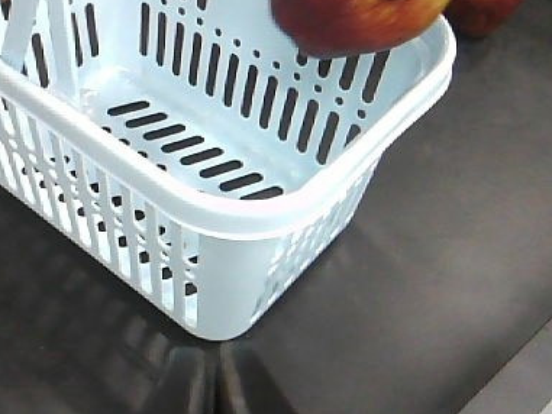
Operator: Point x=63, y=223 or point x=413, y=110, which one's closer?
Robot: Point x=413, y=110
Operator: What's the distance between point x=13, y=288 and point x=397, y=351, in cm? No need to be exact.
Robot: 23 cm
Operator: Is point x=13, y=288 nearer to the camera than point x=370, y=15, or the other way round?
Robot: Point x=370, y=15
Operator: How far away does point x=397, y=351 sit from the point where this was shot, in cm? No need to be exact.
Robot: 42 cm
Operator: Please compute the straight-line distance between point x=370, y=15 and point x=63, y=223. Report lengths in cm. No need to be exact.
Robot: 22 cm
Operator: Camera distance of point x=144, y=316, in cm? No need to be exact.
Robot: 41 cm
